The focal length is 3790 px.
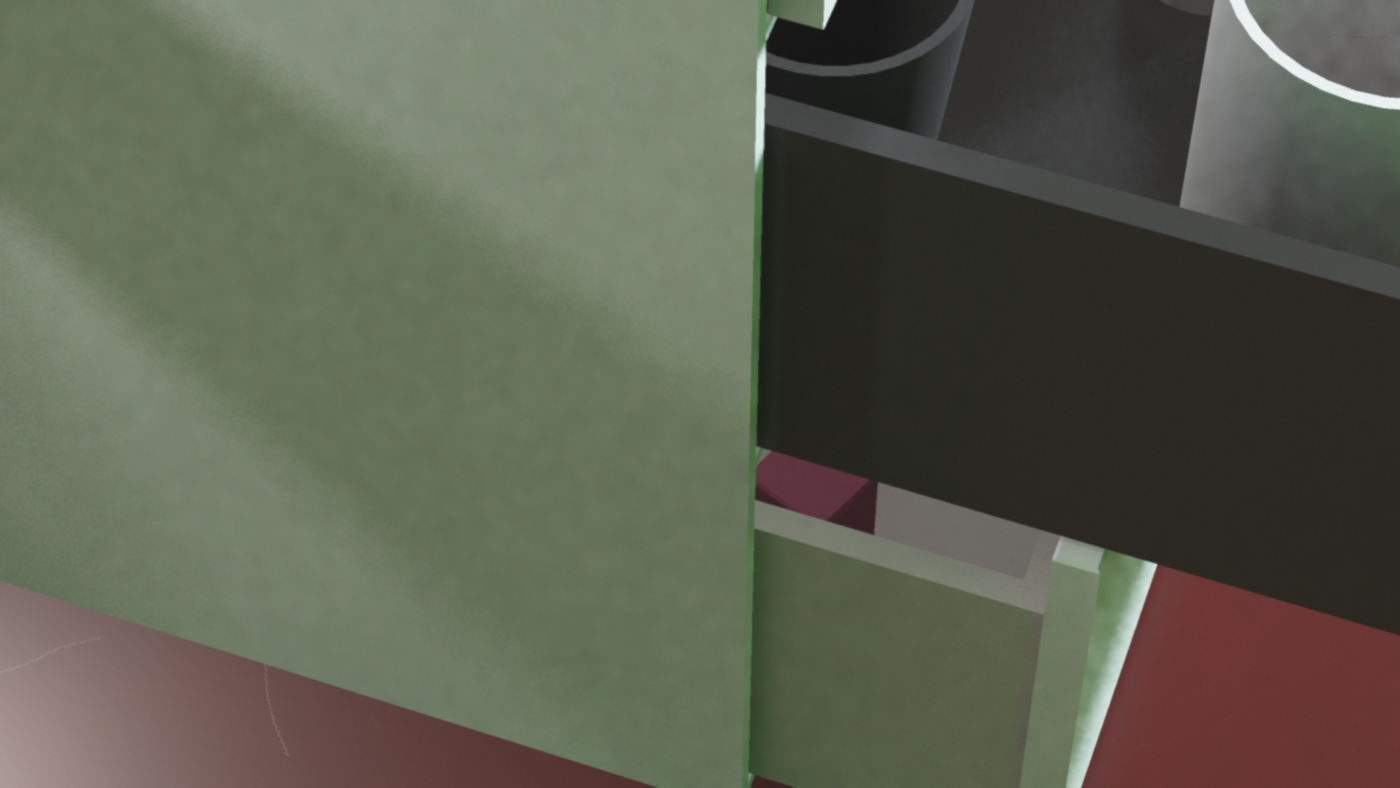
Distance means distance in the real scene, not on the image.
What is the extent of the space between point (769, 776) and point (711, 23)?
0.32m

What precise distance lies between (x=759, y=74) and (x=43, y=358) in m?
0.27

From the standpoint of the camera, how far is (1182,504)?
34.26 inches

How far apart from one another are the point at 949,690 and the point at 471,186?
206mm

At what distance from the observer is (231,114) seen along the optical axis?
2.825 ft

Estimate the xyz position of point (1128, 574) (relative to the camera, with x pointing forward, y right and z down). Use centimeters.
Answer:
(98.6, 11.1, 4.7)

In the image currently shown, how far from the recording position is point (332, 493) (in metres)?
0.98

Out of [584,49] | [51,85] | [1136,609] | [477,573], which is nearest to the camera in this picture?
[584,49]

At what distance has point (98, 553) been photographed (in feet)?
3.44

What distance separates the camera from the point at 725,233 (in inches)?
32.74

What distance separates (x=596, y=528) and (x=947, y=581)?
0.09 meters

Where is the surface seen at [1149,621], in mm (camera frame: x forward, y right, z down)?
(1075, 127, 64)

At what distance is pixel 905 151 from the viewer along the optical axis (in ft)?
2.65

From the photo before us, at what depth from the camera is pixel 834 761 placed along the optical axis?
1019 millimetres

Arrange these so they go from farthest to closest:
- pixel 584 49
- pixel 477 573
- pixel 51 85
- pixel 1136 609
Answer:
pixel 1136 609 > pixel 477 573 > pixel 51 85 > pixel 584 49

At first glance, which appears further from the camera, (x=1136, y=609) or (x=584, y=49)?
(x=1136, y=609)

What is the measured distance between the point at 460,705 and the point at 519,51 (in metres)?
0.29

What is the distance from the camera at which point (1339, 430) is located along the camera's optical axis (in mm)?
828

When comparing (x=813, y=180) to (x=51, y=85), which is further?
(x=51, y=85)

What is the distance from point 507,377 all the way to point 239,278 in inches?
2.73

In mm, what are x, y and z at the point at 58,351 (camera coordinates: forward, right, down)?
(970, -164, -11)

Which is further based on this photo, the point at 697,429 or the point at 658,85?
the point at 697,429

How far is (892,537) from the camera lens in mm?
1082
